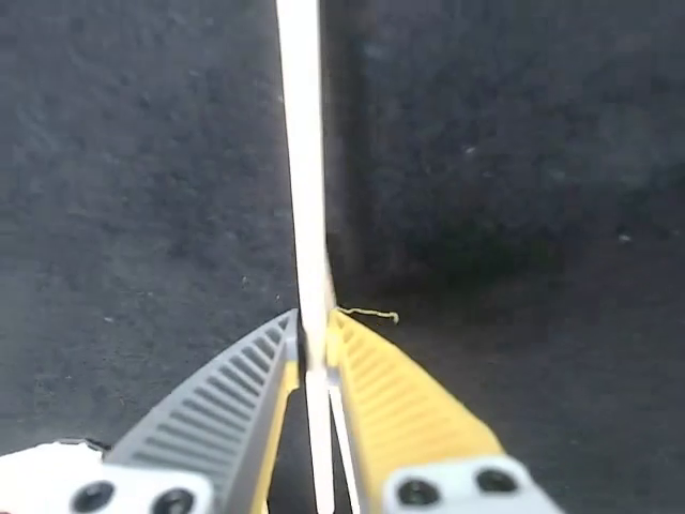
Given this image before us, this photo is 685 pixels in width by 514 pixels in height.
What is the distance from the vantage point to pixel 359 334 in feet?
0.39

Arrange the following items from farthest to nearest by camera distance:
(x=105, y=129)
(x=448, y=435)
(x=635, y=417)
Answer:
(x=635, y=417), (x=105, y=129), (x=448, y=435)

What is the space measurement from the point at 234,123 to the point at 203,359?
0.09 m

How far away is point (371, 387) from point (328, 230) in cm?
4.1

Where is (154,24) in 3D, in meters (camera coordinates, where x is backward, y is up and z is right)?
(-0.097, 0.045, -0.035)

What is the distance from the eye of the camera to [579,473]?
0.17 meters

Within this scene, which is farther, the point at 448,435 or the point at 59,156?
the point at 59,156

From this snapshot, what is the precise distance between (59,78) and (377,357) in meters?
0.09

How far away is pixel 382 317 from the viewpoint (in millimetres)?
140

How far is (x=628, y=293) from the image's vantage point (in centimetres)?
12.2

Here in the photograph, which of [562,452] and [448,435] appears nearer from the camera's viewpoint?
[448,435]

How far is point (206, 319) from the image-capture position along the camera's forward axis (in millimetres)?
152

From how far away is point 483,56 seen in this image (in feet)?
0.30

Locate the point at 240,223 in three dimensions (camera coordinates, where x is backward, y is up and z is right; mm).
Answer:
(-126, 7, -23)

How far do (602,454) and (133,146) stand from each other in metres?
0.17

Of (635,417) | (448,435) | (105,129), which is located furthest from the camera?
(635,417)

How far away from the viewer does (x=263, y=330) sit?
0.390 feet

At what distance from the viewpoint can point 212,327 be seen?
6.06 inches

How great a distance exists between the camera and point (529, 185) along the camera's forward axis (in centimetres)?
10.7

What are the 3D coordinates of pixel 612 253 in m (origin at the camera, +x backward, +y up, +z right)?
(-0.115, -0.001, 0.066)

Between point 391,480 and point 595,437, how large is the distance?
11.8 centimetres

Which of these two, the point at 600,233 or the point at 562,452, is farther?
the point at 562,452

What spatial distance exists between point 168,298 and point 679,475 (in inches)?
7.21
